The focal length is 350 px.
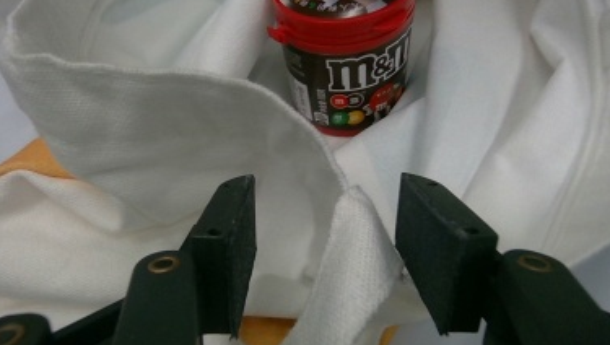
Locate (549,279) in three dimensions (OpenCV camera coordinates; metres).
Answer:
(0.044, 0.019, 0.064)

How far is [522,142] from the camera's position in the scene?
0.150 meters

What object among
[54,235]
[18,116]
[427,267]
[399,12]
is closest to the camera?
[427,267]

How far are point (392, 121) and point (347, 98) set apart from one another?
0.98 inches

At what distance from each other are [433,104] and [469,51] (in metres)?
0.035

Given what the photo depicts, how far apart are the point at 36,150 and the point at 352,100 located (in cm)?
13.7

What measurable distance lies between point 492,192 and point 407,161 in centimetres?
3.7

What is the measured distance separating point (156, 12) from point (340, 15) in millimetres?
121

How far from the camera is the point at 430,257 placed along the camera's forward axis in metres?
0.082

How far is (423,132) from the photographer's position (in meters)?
0.163

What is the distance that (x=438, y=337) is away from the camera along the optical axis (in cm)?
13.9

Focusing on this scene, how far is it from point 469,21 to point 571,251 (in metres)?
0.119

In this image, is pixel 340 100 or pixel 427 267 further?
pixel 340 100

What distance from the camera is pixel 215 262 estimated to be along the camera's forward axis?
0.069 m

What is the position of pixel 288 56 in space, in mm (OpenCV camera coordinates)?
(-8, -55, 169)

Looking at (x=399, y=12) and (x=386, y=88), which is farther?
(x=386, y=88)

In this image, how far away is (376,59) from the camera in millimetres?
158

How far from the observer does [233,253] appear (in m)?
0.071

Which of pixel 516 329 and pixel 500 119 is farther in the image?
pixel 500 119

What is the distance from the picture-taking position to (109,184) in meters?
0.112

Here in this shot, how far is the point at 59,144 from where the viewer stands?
0.111 meters

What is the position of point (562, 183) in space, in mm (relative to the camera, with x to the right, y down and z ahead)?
(102, 4, 143)

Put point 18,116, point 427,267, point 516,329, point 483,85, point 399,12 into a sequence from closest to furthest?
point 516,329, point 427,267, point 399,12, point 483,85, point 18,116
